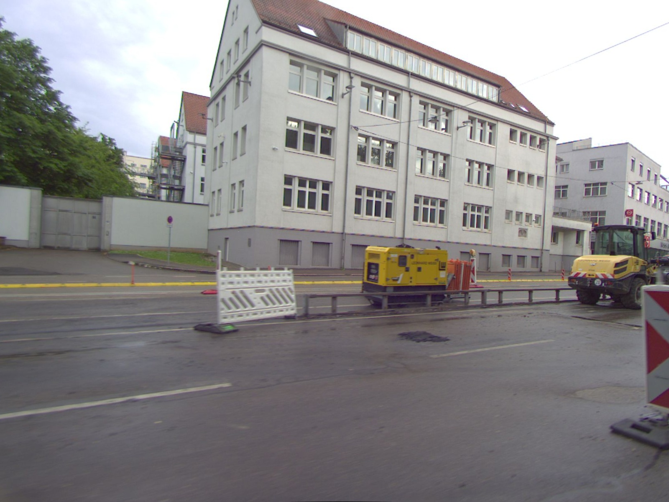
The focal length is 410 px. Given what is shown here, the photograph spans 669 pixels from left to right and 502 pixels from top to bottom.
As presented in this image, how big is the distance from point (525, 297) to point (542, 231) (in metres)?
32.7

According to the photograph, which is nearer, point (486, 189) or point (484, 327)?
point (484, 327)

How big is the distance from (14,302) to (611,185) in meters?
65.5

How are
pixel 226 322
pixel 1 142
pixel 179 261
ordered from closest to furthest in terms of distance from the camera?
pixel 226 322 → pixel 179 261 → pixel 1 142

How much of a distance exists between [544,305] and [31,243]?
34.9m

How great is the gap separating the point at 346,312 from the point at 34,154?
111 ft

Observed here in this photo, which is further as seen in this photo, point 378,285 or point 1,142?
point 1,142

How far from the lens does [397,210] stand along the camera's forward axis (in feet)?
107

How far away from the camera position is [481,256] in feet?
125

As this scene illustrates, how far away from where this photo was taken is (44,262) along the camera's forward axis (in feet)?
76.6

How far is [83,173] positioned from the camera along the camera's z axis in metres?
36.7

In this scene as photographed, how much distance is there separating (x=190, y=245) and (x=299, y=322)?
3027 cm

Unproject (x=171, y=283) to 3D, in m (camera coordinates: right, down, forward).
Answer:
(-5.85, 1.11, 14.95)

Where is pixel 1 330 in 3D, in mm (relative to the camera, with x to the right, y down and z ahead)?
(-5551, 1283, 7009)

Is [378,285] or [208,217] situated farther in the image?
[208,217]

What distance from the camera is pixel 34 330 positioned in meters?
7.03

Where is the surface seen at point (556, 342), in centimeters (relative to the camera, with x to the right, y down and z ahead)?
(388, 153, 708)

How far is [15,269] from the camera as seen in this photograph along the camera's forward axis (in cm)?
1917

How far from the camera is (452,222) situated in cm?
3561

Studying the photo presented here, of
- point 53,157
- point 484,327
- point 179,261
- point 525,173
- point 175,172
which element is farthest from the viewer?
point 175,172

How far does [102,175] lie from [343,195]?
106 ft

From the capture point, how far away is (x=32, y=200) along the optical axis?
31.5m

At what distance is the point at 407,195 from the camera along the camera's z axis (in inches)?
1296
